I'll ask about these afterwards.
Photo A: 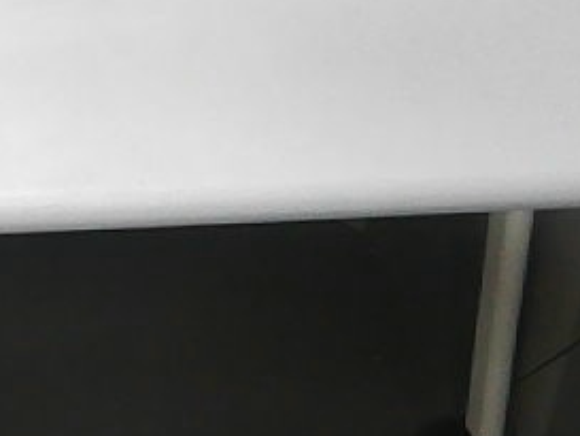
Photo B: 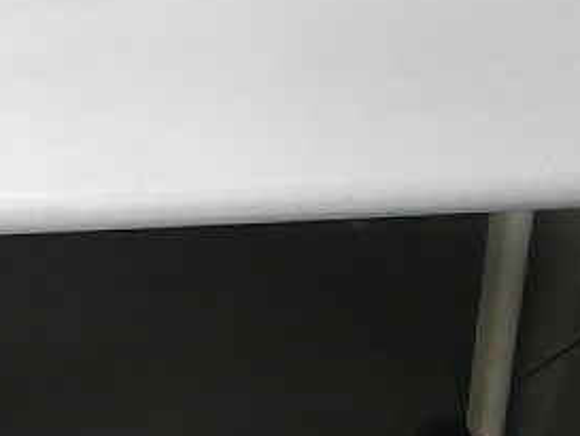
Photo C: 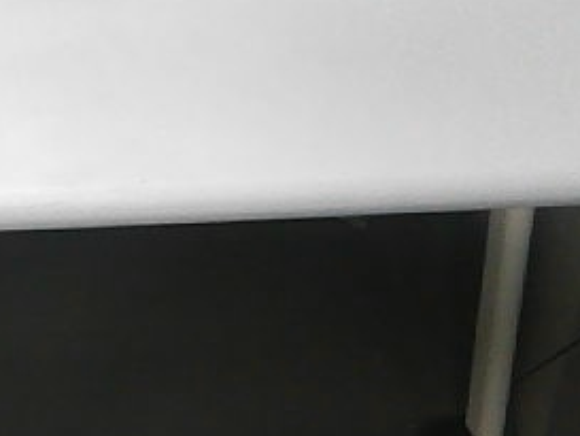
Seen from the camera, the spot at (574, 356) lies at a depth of 35.0 inches.
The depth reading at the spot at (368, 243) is 46.7 inches.
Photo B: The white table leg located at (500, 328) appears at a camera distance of 36.4 inches.
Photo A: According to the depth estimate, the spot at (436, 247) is 47.0 inches from the camera.
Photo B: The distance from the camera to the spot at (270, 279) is 45.4 inches.
